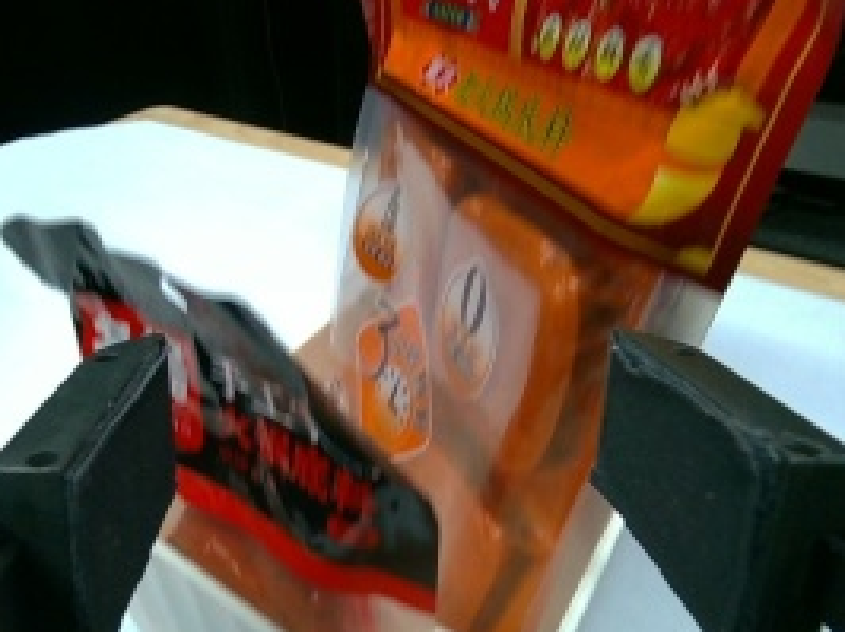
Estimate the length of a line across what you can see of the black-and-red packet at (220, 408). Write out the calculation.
Real span ~ 11.3 cm
Opposite edges: (47, 222), (403, 603)
Span in pixels = sqrt((403 - 47)**2 + (603 - 222)**2) = 521 px
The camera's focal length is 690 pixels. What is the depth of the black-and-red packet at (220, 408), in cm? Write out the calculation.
Distance = focal length * real span / span in pixels = 690 * 11.3 / 521 = 15.0 cm
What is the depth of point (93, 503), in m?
0.069
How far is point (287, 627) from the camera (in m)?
0.158
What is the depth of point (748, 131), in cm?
10.9
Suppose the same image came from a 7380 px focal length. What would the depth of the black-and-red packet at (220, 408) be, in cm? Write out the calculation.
Distance = focal length * real span / span in pixels = 7380 * 11.3 / 521 = 160.1 cm
